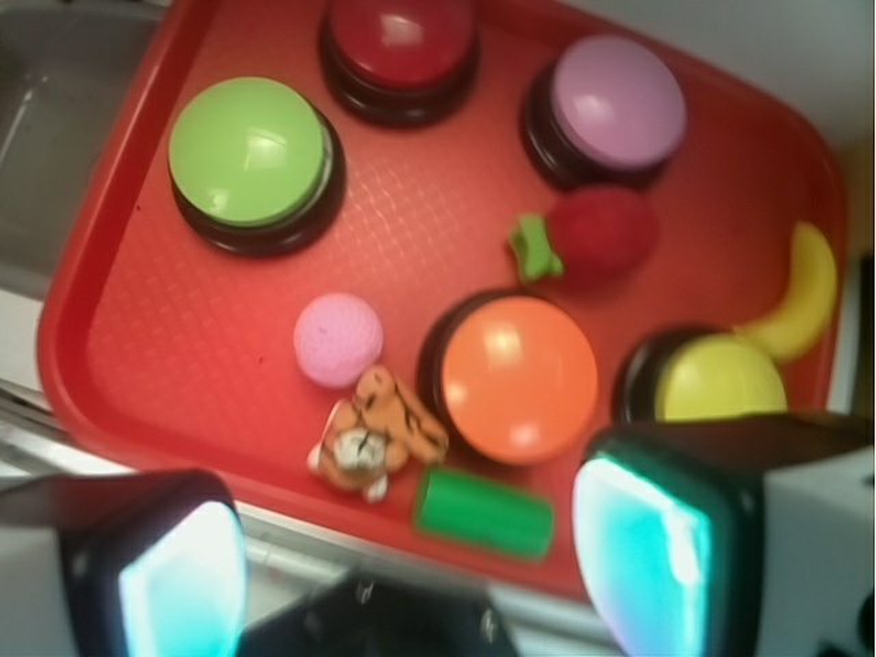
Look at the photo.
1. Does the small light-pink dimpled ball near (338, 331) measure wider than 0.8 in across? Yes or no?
yes
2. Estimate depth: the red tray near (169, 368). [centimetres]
21.5 cm
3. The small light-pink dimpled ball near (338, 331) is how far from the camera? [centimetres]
19.2 cm
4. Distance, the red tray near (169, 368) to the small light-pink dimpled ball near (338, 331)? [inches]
3.6 in
